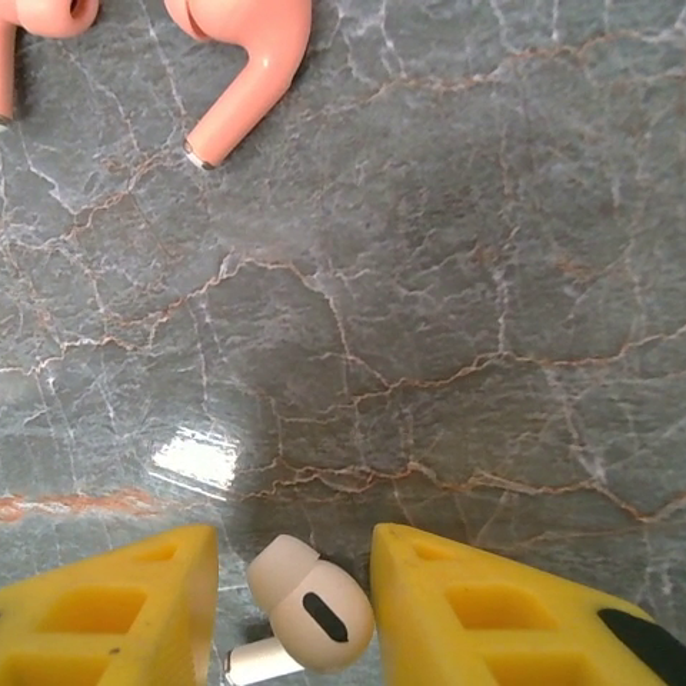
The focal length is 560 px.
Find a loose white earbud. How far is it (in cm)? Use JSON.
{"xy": [312, 615], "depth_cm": 8.6}
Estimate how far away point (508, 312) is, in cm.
7.9
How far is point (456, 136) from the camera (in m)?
0.08
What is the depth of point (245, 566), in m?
0.10
